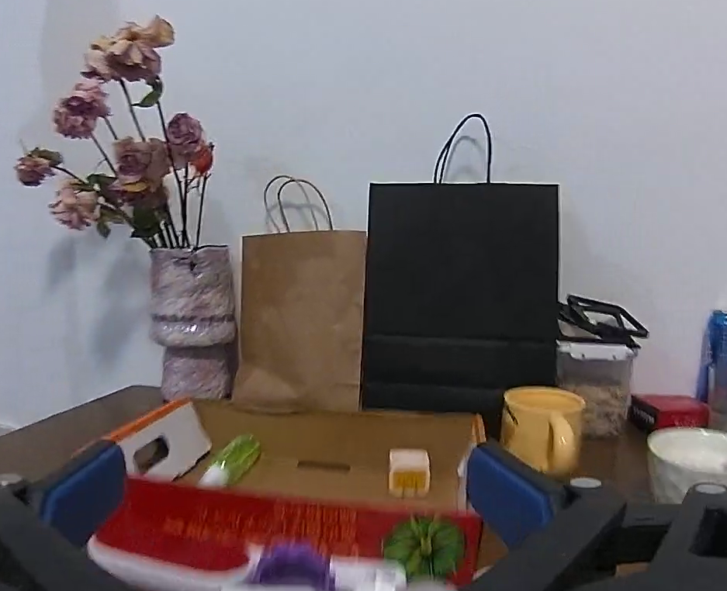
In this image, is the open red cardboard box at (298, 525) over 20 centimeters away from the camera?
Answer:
yes
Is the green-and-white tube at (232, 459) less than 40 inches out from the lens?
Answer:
yes
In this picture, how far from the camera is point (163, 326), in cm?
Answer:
83.1 centimeters
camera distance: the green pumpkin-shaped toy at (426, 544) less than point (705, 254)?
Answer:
yes
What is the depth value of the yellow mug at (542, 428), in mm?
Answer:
589 millimeters
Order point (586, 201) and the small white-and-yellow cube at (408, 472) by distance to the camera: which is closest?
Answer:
the small white-and-yellow cube at (408, 472)
